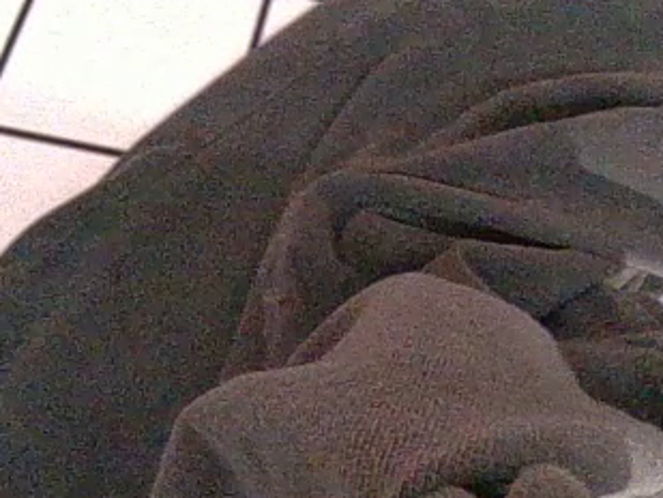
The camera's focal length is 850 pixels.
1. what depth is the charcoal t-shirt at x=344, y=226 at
The depth is 312 millimeters.
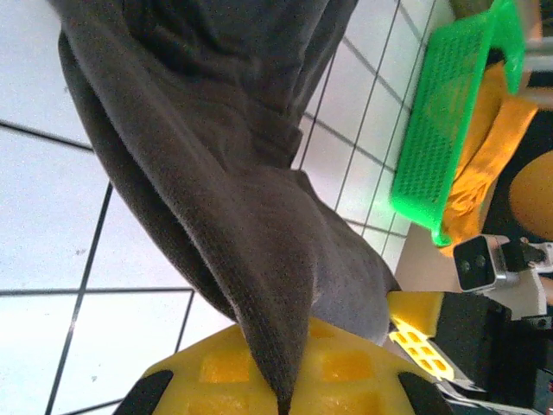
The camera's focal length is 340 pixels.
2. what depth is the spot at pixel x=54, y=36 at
The depth is 196 millimeters.
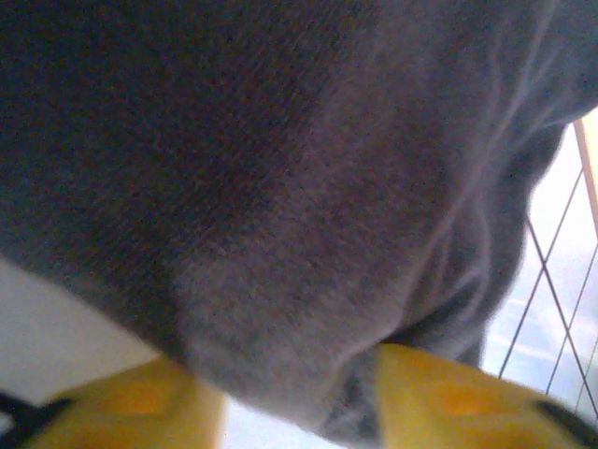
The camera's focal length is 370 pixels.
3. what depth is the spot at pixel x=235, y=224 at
The depth is 65 millimeters.
